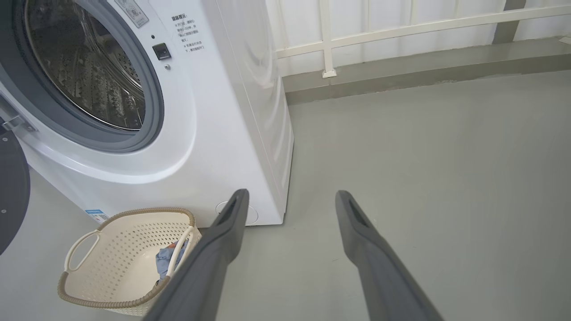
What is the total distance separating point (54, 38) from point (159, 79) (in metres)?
0.308

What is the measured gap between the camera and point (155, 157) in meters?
0.479

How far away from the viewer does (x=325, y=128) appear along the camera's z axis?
0.920 meters

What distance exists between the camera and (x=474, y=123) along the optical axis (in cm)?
74.3

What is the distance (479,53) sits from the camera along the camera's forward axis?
100.3cm

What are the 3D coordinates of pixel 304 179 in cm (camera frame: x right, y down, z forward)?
(6.1, 6.3, 71.4)

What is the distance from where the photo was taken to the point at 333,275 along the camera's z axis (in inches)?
18.43

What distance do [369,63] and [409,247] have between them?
1.018 meters

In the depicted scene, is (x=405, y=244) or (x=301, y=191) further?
(x=301, y=191)

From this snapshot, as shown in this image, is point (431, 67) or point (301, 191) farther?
point (431, 67)

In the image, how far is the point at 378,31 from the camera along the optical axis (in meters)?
1.007

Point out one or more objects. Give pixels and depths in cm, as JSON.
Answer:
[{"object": "white railing", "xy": [402, 30], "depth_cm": 98.2}]

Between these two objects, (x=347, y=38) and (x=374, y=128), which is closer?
(x=374, y=128)

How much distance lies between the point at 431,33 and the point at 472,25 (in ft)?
0.588

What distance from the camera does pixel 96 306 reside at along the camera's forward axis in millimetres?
376

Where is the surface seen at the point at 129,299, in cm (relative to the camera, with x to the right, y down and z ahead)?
(-38.6, 34.5, 52.7)

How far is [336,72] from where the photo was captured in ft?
3.697

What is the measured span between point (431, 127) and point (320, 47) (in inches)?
24.44
